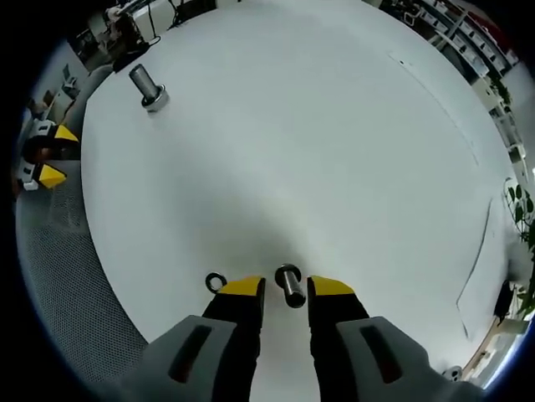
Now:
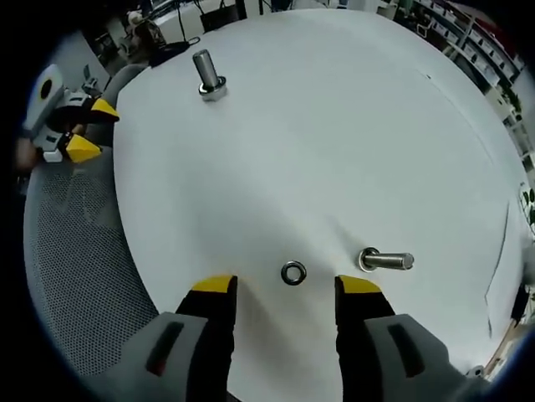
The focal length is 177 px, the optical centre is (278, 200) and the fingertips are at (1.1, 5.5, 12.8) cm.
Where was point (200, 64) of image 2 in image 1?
[136, 79]
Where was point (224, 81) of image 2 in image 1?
[163, 90]
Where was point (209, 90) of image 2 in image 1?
[150, 101]
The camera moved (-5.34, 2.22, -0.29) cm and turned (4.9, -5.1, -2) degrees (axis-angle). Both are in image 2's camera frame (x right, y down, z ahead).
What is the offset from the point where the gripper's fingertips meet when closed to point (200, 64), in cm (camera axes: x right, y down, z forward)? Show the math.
In image 1: (136, 79)
Lens distortion: too large to triangulate
Depth ≈ 13.6 cm
Right of the camera ≈ -8.5 cm
Down from the camera ≈ -14.8 cm
From the fingertips = (right, down, depth) − fingertips = (-8.5, -14.8, 13.6) − (1.1, 5.5, 12.8) = (-9.6, -20.3, 0.8) cm
Between the fingers? no
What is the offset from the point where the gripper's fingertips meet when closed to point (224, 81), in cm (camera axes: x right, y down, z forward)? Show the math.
In image 1: (163, 90)
Lens distortion: too large to triangulate
Depth ≈ 17.4 cm
Right of the camera ≈ -6.6 cm
Down from the camera ≈ -14.6 cm
From the fingertips = (right, down, depth) − fingertips = (-6.6, -14.6, 17.4) − (1.1, 5.5, 12.8) = (-7.7, -20.1, 4.6) cm
Between the fingers? no
